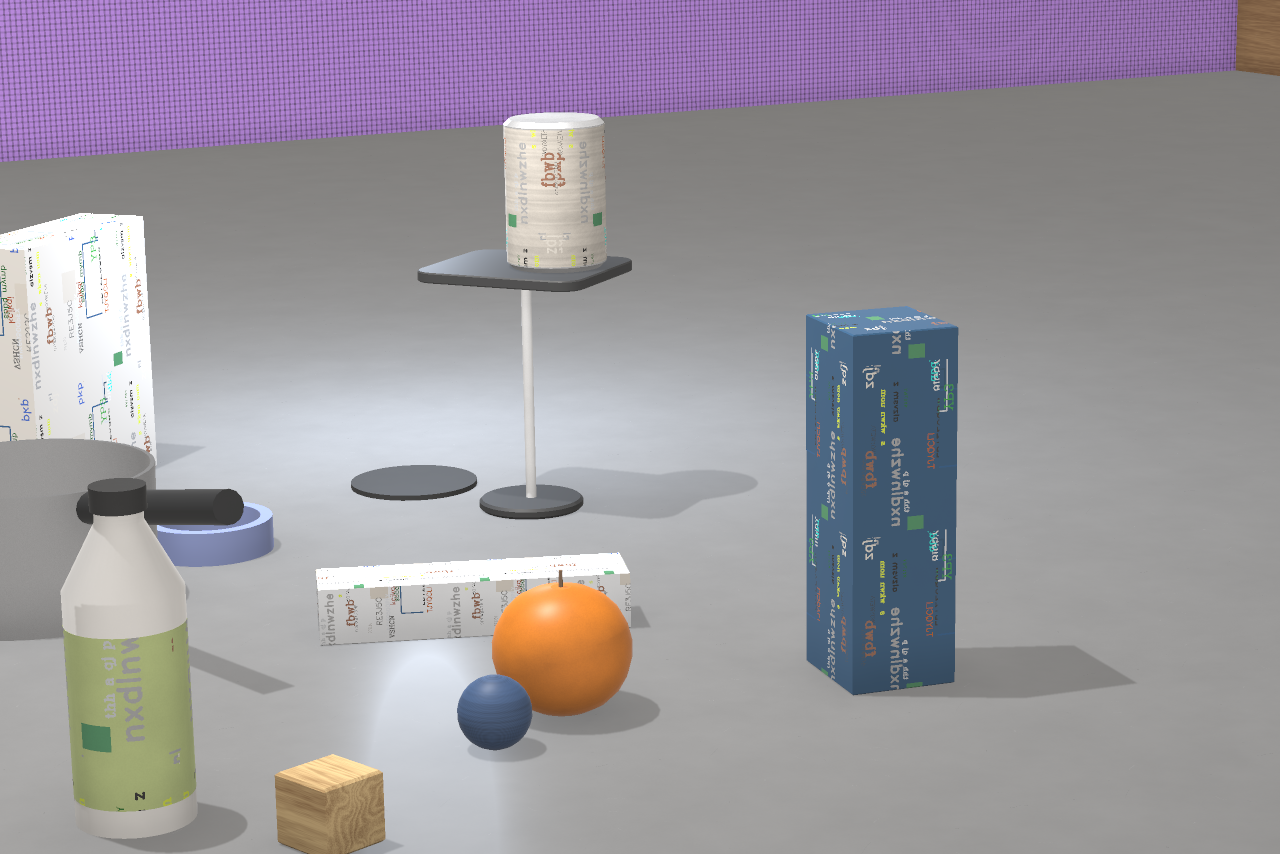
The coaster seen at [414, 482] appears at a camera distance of 7.1 feet.
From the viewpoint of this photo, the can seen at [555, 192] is 6.6 feet away.
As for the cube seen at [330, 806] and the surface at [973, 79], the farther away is the surface at [973, 79].
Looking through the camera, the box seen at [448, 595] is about 5.8 feet away.
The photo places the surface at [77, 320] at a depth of 7.0 feet.
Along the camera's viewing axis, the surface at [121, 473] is 6.3 feet out.
